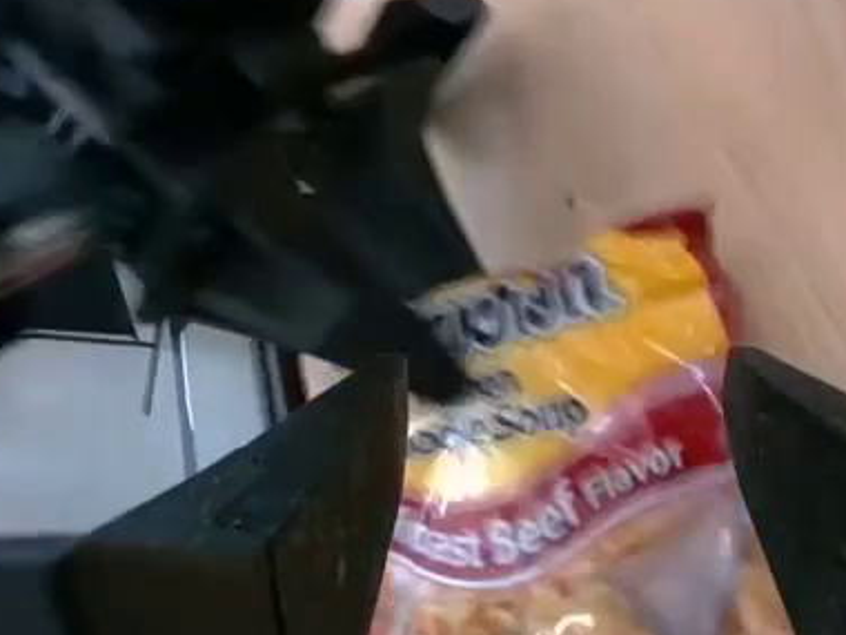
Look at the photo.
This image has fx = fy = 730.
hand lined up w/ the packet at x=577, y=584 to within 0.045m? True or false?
False.
